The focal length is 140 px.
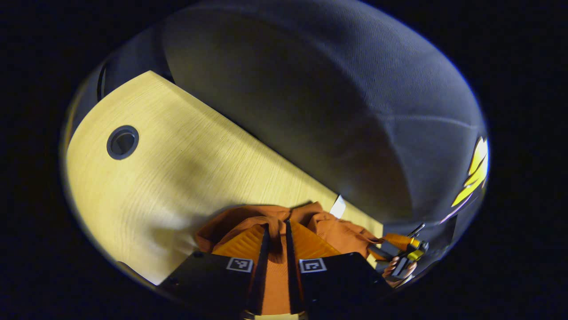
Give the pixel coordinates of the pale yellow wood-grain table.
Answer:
(147, 186)

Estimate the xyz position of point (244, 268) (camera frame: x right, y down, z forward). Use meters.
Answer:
(-0.019, 0.059, 0.050)

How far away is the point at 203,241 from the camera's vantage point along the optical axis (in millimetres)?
110

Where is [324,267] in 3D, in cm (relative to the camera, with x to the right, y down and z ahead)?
(2.1, 5.9, 5.0)

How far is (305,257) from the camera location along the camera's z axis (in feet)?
0.22

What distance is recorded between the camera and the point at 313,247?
7.9cm

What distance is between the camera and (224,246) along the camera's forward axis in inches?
2.97

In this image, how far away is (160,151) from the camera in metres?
0.13

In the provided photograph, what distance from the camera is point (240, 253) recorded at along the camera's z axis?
0.230ft

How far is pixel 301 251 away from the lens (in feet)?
0.25

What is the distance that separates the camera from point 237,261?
0.06m
